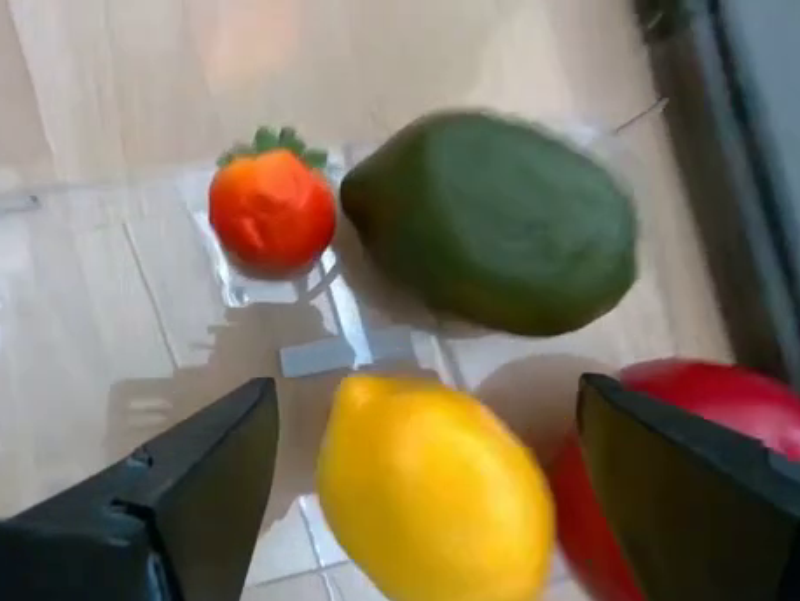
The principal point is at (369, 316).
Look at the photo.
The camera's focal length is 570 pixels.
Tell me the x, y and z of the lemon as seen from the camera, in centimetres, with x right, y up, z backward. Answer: (1.4, -3.5, -11.2)
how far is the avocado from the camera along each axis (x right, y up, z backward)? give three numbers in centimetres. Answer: (3.0, 2.3, -12.9)
